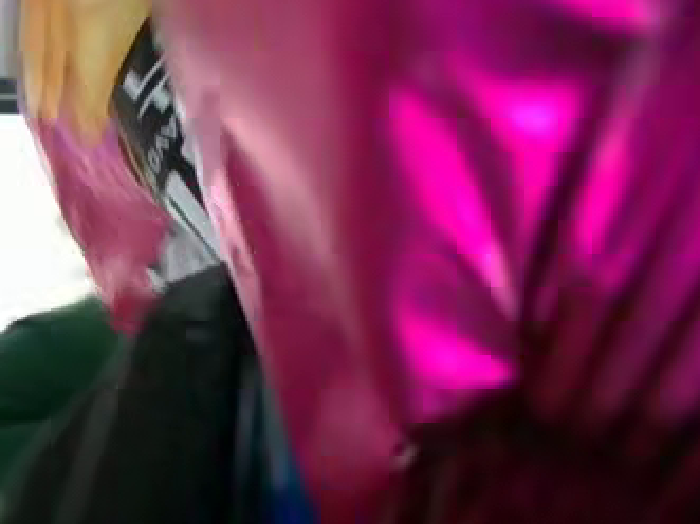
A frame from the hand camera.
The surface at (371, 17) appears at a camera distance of 6.7 centimetres.
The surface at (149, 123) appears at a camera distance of 10.1 centimetres.
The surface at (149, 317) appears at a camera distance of 7.7 centimetres.
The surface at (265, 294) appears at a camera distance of 6.9 centimetres.
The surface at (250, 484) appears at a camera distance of 7.0 centimetres.
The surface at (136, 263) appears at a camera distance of 12.3 centimetres.
